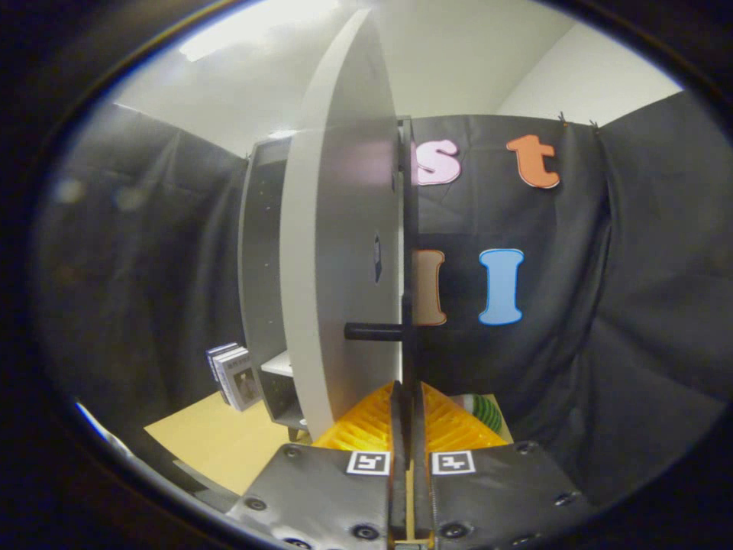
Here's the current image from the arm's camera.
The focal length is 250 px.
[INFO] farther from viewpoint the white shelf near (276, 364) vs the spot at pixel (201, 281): The spot at pixel (201, 281)
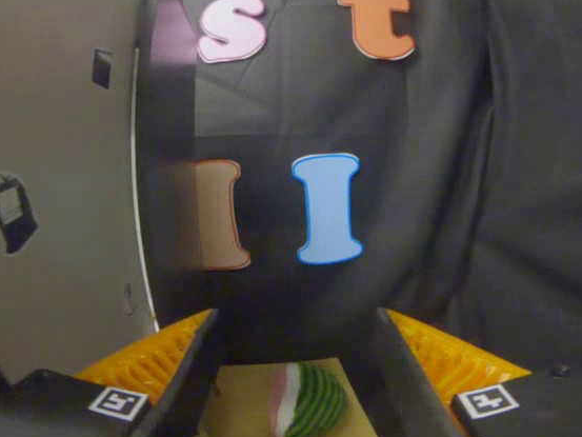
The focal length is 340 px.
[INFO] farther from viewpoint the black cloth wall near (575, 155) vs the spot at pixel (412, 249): The spot at pixel (412, 249)
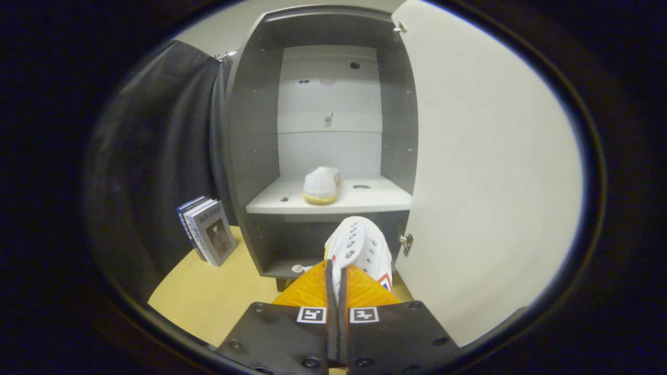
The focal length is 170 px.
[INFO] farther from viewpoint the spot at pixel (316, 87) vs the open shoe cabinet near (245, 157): The spot at pixel (316, 87)
